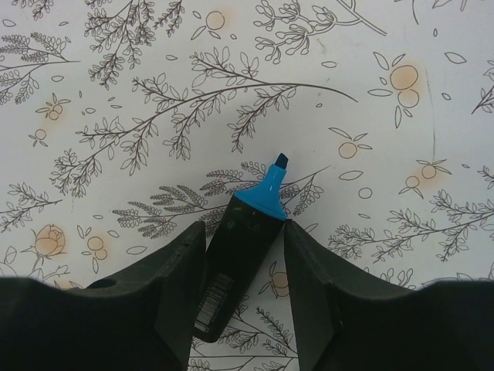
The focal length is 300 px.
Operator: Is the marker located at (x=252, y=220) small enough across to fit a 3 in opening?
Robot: yes
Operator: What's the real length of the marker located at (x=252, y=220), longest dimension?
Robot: 0.098 m
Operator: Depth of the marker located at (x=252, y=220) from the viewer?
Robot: 0.138 m
